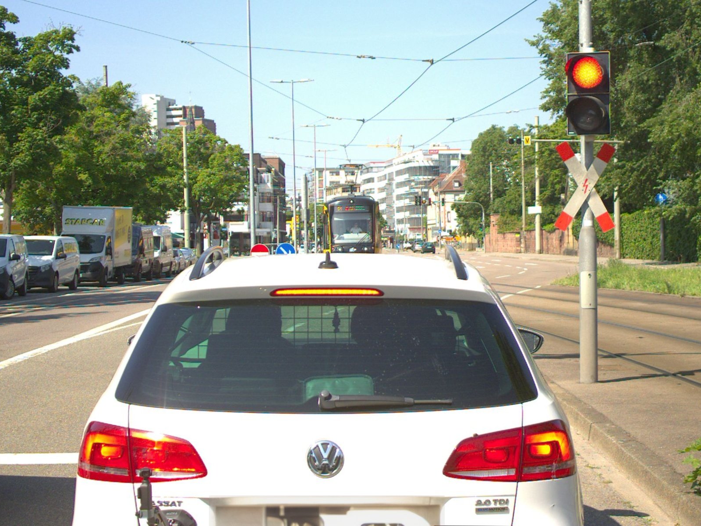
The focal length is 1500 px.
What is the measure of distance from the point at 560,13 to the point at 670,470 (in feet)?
171

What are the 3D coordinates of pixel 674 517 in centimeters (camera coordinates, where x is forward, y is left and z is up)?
(819, -177, -138)

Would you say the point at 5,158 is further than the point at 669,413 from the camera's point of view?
Yes

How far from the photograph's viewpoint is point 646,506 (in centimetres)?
843

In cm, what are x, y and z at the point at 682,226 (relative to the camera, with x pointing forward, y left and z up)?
(6787, -1504, 163)

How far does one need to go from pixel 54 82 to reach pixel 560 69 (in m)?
20.2

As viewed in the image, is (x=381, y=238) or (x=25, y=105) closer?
(x=25, y=105)

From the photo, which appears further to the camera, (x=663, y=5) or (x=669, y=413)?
(x=663, y=5)

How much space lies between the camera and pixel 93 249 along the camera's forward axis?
179ft

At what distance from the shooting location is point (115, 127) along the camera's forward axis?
215 feet

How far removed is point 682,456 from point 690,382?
4721 millimetres

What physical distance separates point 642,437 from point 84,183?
57.0 meters

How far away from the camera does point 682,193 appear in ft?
222

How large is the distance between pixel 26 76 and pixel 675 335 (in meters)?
40.0

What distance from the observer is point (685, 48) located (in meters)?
57.3

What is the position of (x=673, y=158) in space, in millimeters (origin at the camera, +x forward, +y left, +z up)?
(59247, -12776, 4087)

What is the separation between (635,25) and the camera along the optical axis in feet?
185

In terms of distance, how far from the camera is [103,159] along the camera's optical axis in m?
64.8

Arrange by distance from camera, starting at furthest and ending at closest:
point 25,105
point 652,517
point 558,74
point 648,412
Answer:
1. point 558,74
2. point 25,105
3. point 648,412
4. point 652,517

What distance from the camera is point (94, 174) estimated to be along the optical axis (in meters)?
72.4

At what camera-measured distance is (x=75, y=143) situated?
55.0m

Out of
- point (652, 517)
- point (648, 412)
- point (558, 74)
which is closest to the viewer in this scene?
point (652, 517)

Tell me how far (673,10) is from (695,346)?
44.9 m
